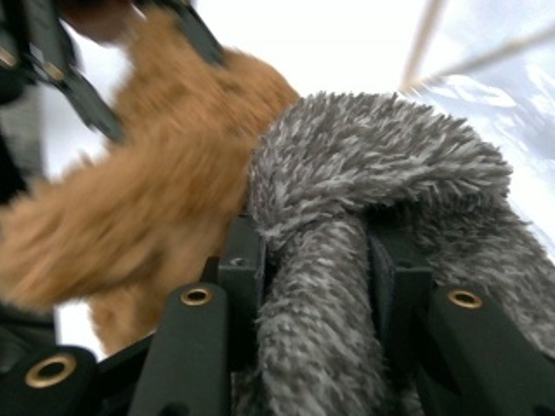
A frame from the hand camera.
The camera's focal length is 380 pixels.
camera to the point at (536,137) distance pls 28.0 cm
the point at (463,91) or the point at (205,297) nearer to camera the point at (205,297)
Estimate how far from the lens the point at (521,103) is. 30.0 cm
